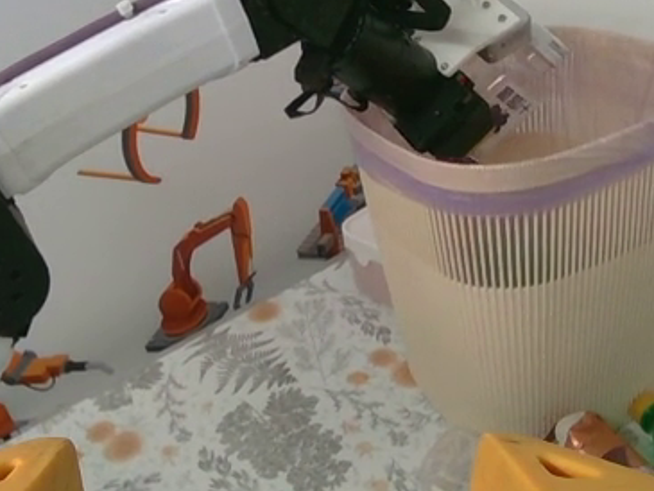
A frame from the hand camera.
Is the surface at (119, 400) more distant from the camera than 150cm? no
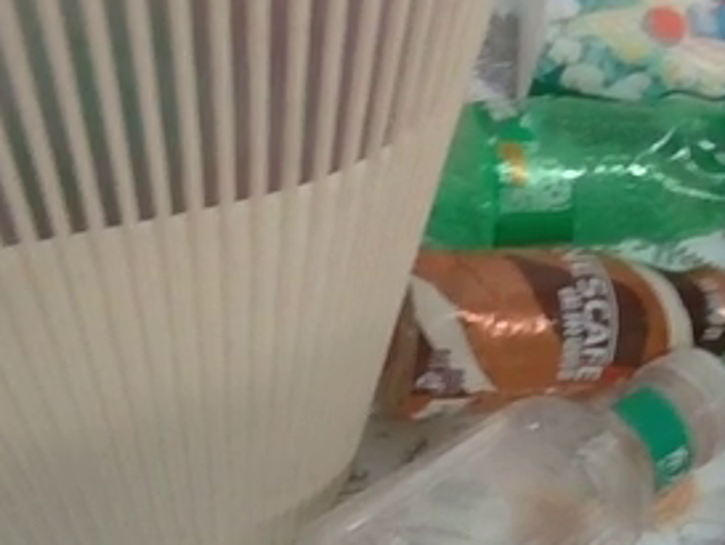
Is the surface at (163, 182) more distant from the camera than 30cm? no
